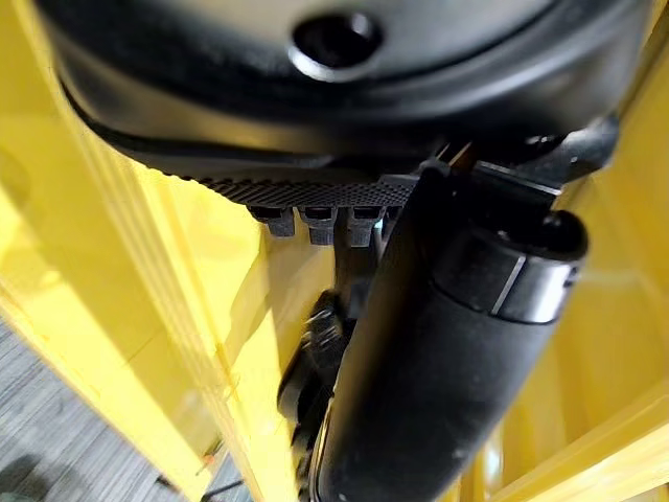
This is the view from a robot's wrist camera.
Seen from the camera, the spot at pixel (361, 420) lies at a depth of 8 cm.
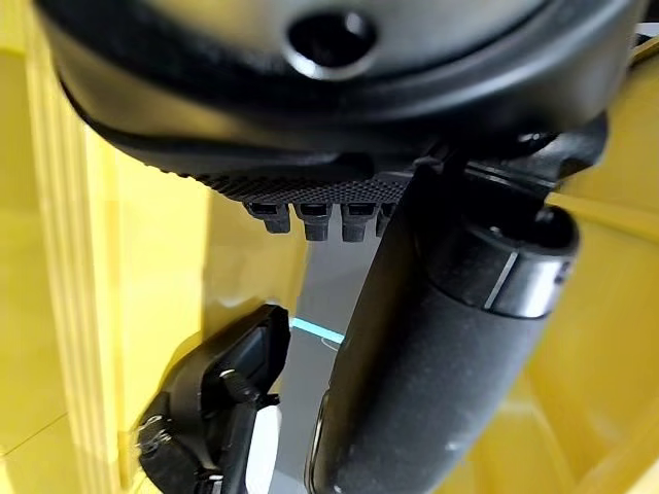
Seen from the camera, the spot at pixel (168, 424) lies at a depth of 31 cm.
